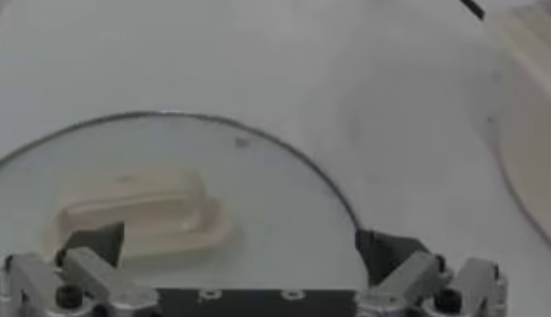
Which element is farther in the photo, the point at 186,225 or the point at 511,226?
the point at 511,226

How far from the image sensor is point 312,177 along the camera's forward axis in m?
0.408

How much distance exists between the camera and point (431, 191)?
16.30 inches

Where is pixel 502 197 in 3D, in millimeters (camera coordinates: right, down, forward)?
(152, 25, 412)

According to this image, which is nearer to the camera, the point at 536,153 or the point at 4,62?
the point at 536,153

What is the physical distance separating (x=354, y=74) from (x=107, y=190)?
276mm

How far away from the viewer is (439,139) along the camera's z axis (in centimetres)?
45.5

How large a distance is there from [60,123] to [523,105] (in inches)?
13.30

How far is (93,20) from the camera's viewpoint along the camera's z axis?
1.857 feet

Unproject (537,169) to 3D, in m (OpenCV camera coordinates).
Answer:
(0.160, 0.005, 0.375)

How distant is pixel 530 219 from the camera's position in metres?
0.398

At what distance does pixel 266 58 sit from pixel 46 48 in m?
0.212

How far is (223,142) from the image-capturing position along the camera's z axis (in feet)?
1.408

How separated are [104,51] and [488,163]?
34.3cm

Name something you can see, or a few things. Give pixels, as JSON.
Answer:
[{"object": "lid handle", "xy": [133, 219]}]

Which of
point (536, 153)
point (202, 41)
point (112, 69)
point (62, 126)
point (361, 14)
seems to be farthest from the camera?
point (361, 14)

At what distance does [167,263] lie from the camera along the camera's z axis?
13.65 inches

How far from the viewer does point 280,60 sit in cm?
52.4
